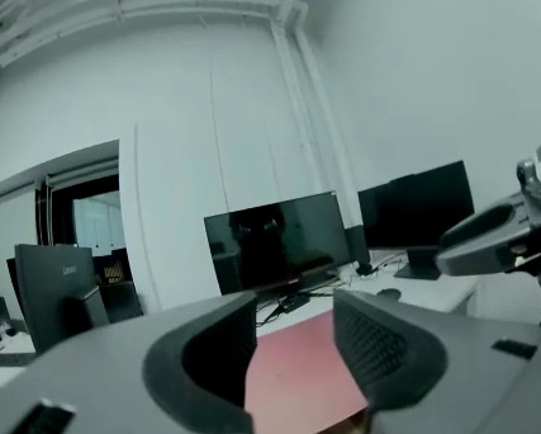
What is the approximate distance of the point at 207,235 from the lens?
30.97 inches

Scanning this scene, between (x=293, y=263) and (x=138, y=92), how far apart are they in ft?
4.505

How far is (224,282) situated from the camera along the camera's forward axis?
783mm

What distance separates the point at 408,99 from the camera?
0.755 metres

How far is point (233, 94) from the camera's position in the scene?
1.095m

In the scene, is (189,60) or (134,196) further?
(189,60)

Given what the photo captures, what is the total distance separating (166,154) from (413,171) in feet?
4.525

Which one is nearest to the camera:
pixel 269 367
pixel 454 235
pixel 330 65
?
pixel 454 235

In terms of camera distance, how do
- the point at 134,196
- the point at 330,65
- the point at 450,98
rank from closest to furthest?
the point at 450,98, the point at 134,196, the point at 330,65

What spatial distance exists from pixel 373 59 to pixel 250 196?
118.5cm

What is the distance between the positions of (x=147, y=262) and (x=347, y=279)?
3.297 ft

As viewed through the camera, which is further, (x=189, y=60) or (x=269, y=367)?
(x=189, y=60)

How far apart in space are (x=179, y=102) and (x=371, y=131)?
1.245 meters

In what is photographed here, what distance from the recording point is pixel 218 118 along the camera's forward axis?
1061 millimetres

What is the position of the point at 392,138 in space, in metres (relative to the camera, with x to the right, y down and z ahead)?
(0.716, -0.461, 0.935)

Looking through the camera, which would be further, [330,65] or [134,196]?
[330,65]

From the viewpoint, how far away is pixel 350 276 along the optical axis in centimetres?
85.2

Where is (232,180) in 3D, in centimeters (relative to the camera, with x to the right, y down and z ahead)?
(-21.3, -19.9, 104.7)

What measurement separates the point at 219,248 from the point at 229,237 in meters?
0.059

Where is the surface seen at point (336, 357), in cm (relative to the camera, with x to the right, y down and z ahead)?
(16.0, 37.1, 42.3)

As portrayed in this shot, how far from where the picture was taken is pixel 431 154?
2.380 feet

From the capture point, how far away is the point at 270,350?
0.533 m

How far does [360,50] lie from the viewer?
37.10 inches
